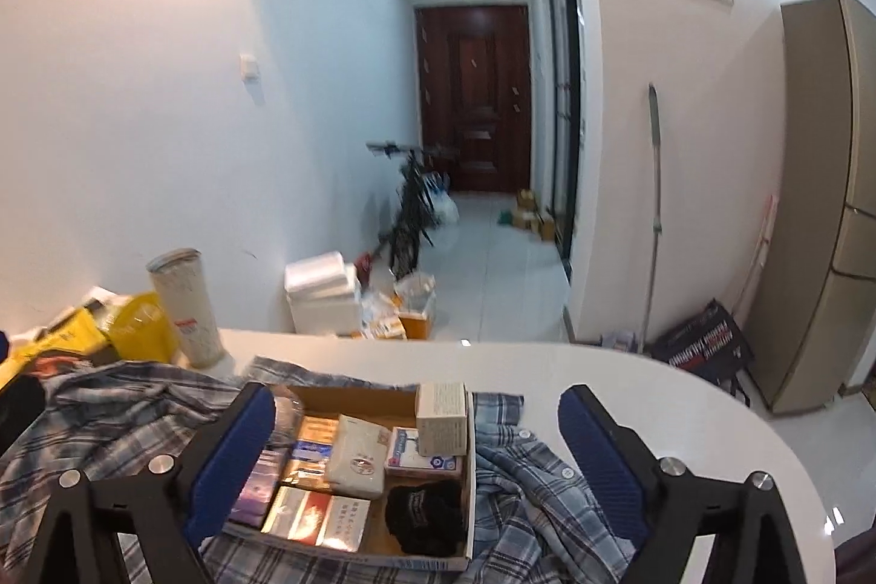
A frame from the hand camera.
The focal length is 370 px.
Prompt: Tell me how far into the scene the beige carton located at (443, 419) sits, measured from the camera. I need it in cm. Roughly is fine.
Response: Approximately 29 cm

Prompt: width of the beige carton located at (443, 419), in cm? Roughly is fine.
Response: Approximately 4 cm

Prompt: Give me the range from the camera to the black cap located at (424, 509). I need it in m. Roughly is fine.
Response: Approximately 0.25 m

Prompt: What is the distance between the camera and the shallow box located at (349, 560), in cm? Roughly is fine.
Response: Approximately 23 cm

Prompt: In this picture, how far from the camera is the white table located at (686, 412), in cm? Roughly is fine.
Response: Approximately 35 cm

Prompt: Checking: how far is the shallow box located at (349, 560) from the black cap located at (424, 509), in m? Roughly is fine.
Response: Approximately 0.08 m

